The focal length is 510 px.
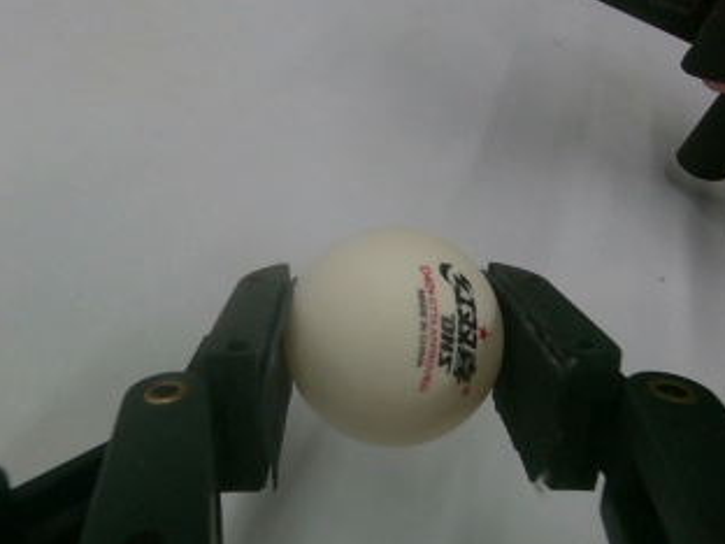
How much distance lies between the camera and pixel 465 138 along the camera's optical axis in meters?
0.233

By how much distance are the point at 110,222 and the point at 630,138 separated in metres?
0.254

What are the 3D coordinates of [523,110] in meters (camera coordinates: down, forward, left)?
(-0.082, 0.259, -0.081)

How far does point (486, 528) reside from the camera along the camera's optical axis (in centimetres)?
13.6

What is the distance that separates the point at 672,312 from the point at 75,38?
0.874 feet

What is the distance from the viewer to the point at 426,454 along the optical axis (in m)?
0.143

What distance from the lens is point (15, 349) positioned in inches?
5.08

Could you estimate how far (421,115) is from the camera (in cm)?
23.4

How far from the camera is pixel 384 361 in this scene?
0.230ft

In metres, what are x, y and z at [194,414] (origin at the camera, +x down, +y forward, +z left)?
(0.019, 0.065, 0.022)

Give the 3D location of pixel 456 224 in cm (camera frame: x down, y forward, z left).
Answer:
(-1.9, 19.9, -3.7)

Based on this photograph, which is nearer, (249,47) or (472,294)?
(472,294)

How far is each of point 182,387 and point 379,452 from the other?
8.4 cm

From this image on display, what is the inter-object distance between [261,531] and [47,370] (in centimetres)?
7.0

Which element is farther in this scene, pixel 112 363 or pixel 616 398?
pixel 112 363

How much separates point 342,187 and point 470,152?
0.224 ft

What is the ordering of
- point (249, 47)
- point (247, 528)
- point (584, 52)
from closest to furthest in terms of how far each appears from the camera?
1. point (247, 528)
2. point (249, 47)
3. point (584, 52)

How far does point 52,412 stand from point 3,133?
4.11 inches

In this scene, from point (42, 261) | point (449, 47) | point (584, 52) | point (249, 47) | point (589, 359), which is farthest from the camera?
point (584, 52)

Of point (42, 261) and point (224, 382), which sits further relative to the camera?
point (42, 261)

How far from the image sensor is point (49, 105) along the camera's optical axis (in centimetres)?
18.0

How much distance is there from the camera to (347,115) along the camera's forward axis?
0.220 m

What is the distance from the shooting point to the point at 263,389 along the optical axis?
0.248 ft
